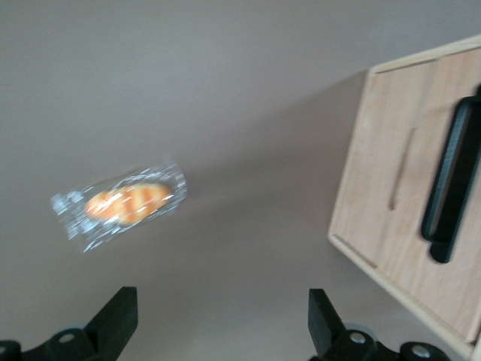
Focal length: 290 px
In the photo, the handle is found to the right of the gripper.
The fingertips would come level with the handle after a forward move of 6.1 inches.
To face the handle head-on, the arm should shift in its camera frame up.
